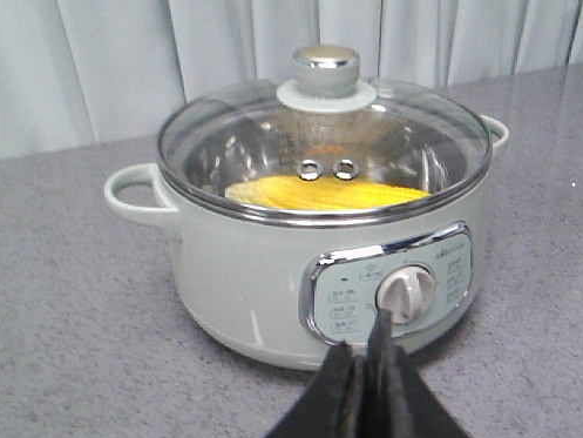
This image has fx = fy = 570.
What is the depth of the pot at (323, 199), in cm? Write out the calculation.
True size ≈ 20.6 cm
Edges: (236, 350), (365, 83)
Size in the image = sqrt((365 - 236)^2 + (350 - 83)^2) = 297 px
Depth = focal length * true size / size in the image = 570 * 20.6 / 297 = 39.5 cm
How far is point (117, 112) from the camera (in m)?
0.708
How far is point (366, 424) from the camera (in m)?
0.113
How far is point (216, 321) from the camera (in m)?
0.385
